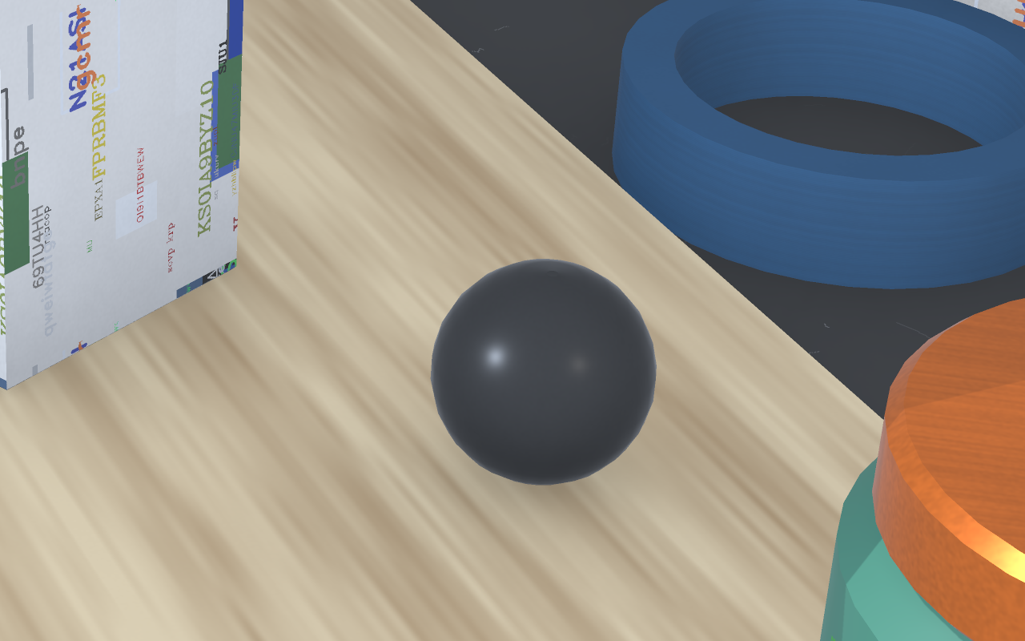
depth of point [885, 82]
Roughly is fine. 63 cm
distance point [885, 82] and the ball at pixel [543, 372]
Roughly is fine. 21 cm
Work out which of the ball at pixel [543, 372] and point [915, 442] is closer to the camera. point [915, 442]
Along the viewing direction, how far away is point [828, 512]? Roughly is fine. 47 cm
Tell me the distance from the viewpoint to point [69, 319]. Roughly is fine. 49 cm
